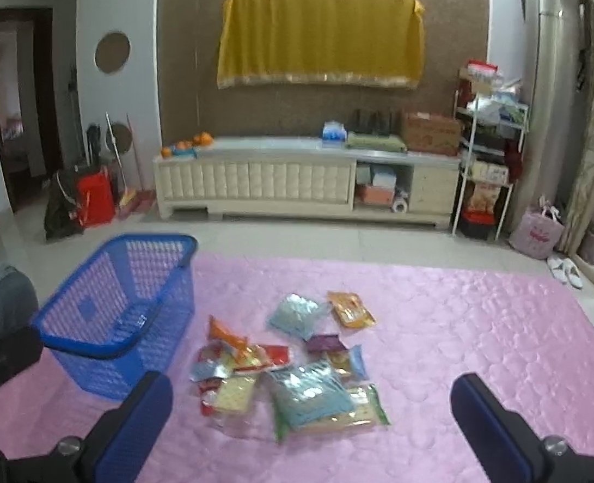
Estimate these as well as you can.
- farther of point (249, 374) and point (104, 428): point (249, 374)
- the snack packets at (293, 377) depth (from camera): 36 cm
- closest between point (63, 182) and point (422, 480): point (422, 480)
- point (326, 48) z-depth: 166 cm
- depth at point (67, 270): 145 cm
